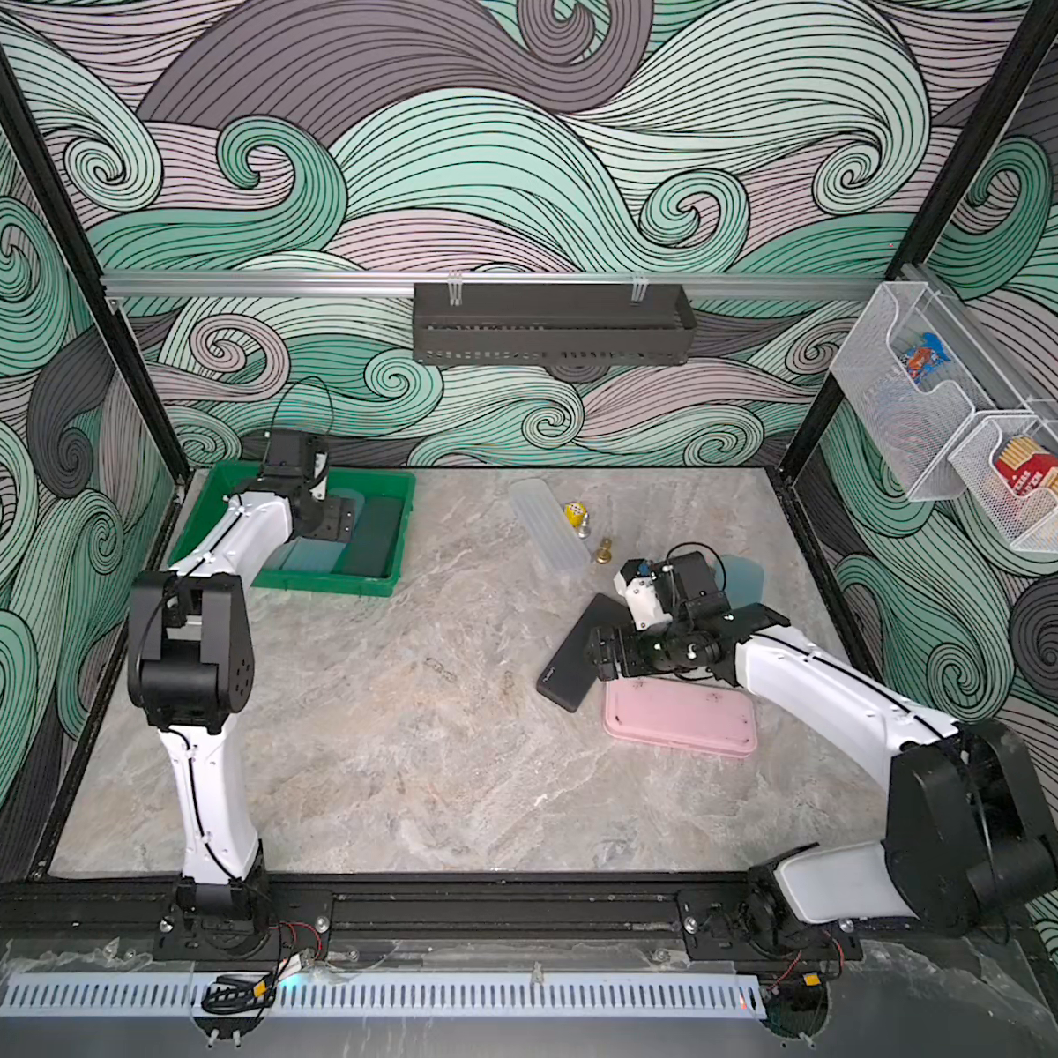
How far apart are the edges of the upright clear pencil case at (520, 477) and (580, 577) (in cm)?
23.1
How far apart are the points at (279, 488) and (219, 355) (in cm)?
47.9
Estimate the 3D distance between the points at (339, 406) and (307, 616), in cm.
39.3
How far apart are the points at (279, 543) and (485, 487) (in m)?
0.572
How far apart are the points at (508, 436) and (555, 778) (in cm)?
62.6
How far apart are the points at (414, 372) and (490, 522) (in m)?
0.297
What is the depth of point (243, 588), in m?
0.560
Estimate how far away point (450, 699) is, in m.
0.936
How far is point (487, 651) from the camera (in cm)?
99.1
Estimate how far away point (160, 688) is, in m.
0.551
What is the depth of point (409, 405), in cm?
117.4
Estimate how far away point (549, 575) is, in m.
1.077
